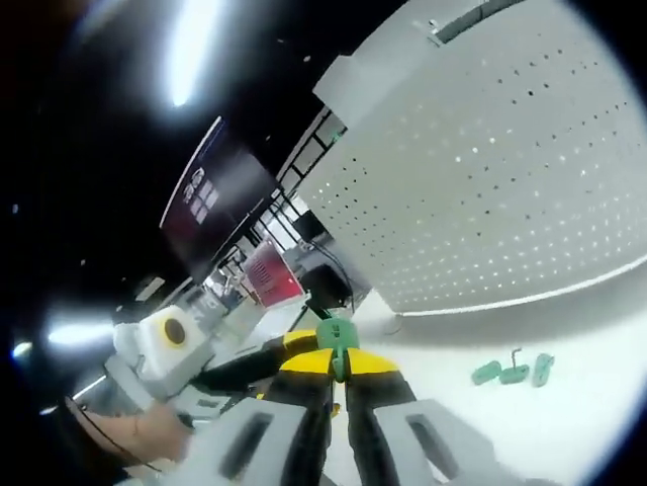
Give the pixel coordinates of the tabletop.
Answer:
(566, 425)

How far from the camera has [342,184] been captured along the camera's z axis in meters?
0.34

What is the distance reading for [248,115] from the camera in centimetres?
231.5

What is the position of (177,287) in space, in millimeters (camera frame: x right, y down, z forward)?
(-4642, 1115, 4915)

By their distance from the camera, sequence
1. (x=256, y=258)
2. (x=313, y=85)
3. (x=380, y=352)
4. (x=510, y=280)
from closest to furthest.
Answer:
(x=510, y=280), (x=380, y=352), (x=256, y=258), (x=313, y=85)

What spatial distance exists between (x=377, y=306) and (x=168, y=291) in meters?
6.73

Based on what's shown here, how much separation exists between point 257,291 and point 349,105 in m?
2.64

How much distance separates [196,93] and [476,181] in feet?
8.01

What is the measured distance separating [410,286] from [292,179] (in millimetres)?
5062

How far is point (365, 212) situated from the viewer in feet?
1.17

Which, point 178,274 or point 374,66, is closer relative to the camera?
point 374,66

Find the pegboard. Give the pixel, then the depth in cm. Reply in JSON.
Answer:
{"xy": [494, 192], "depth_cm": 20.2}

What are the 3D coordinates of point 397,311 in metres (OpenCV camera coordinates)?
(0.144, 0.147, 0.475)

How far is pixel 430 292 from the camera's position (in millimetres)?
374

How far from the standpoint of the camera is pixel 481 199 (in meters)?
0.22

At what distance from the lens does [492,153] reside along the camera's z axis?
177 mm

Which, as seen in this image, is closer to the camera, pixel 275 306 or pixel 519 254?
pixel 519 254

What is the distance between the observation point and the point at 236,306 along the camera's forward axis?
4.43 metres

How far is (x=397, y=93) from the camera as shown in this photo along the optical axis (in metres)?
0.20
